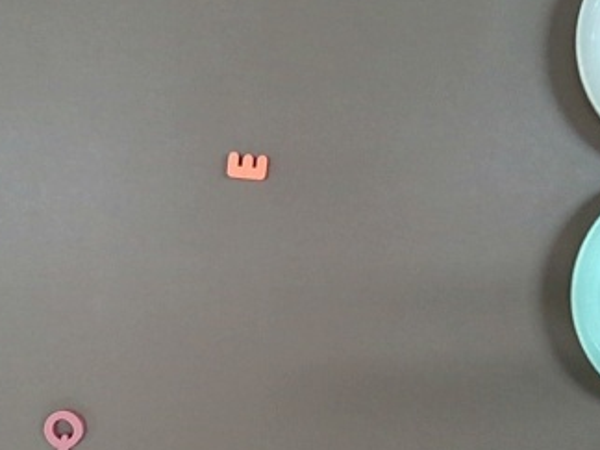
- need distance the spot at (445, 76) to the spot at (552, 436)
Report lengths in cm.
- 31.2 cm
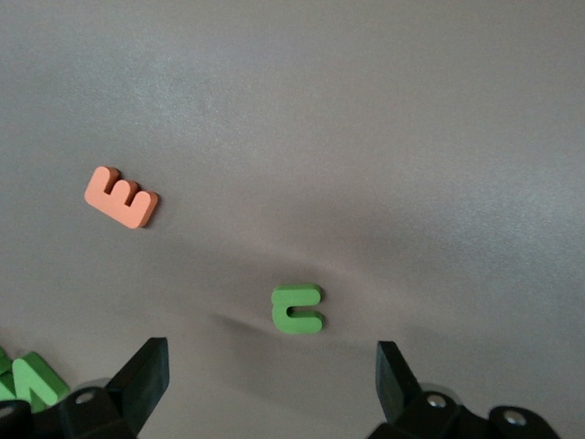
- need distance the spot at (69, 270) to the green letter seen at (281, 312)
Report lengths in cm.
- 11.6 cm
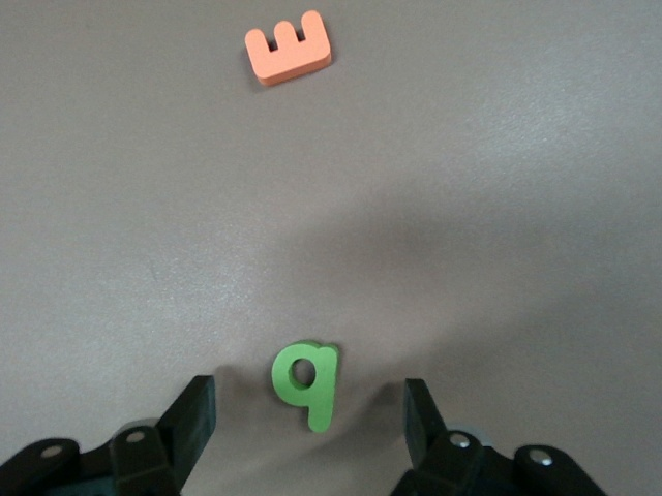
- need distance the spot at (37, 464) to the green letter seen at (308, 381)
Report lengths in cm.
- 8.8 cm
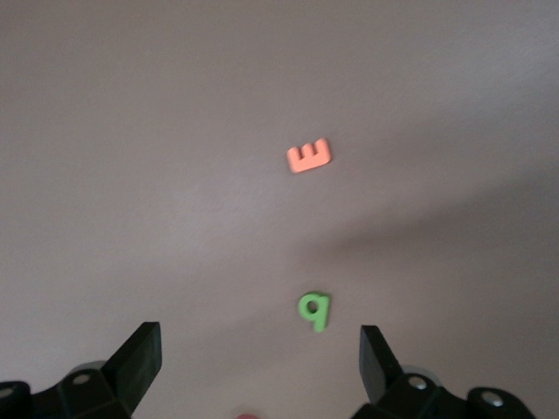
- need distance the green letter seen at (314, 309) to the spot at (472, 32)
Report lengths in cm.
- 25.0 cm
